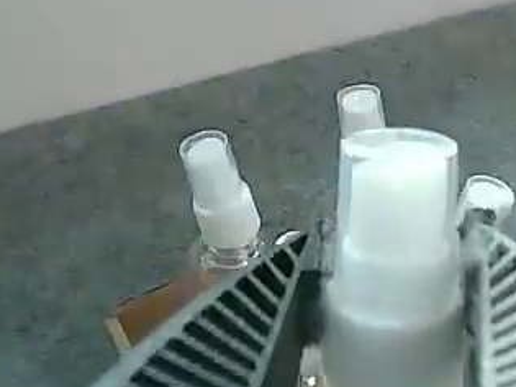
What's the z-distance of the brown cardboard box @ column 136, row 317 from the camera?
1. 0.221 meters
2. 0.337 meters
2
